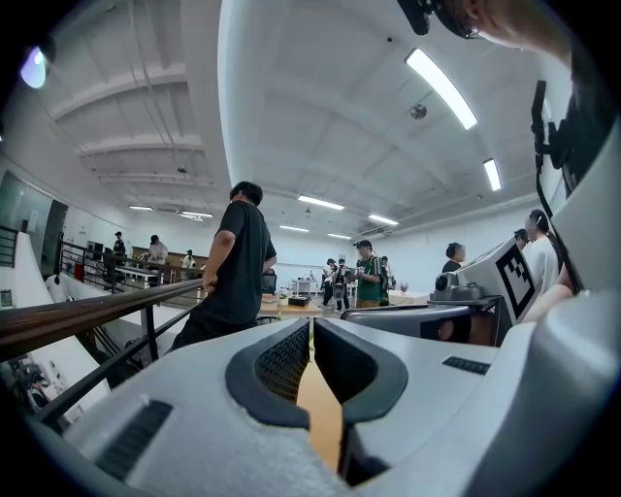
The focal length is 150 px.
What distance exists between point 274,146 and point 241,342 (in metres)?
3.439

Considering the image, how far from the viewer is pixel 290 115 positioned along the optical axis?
6.526 ft

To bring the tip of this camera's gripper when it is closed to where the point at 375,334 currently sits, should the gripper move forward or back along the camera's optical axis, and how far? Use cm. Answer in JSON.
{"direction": "back", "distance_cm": 3.5}

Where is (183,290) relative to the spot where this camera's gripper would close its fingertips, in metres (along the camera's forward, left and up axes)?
(0.680, 0.863, -0.239)

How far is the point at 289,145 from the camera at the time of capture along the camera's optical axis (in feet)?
8.658

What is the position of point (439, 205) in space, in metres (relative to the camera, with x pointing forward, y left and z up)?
(3.614, -3.998, 1.318)

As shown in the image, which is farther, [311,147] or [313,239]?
[313,239]

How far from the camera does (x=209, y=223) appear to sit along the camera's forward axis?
486.8 cm

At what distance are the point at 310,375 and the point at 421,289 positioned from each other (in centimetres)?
538.6

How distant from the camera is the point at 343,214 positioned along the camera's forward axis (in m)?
5.397

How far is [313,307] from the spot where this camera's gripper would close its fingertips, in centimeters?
163.4

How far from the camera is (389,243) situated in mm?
5599

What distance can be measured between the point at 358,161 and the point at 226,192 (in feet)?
9.287

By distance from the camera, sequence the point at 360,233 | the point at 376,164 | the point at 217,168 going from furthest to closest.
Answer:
1. the point at 360,233
2. the point at 376,164
3. the point at 217,168

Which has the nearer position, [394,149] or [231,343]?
[231,343]

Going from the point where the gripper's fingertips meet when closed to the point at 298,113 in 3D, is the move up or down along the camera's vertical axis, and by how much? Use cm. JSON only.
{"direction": "up", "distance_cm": 232.4}

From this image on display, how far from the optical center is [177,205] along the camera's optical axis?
163.85 inches

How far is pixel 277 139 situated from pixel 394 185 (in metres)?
3.283

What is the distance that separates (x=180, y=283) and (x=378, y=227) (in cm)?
618.7

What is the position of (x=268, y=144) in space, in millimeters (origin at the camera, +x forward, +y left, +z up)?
(2585, 864, 2124)

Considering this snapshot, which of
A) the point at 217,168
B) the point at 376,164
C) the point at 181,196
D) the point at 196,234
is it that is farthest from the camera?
the point at 196,234

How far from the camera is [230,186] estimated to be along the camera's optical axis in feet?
5.456

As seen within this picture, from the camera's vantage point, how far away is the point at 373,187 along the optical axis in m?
3.852

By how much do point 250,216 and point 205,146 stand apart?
36.45 inches

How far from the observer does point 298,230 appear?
5.934 m

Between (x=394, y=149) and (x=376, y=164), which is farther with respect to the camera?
(x=376, y=164)

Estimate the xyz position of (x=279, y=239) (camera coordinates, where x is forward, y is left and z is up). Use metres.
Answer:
(5.757, 1.216, 0.331)
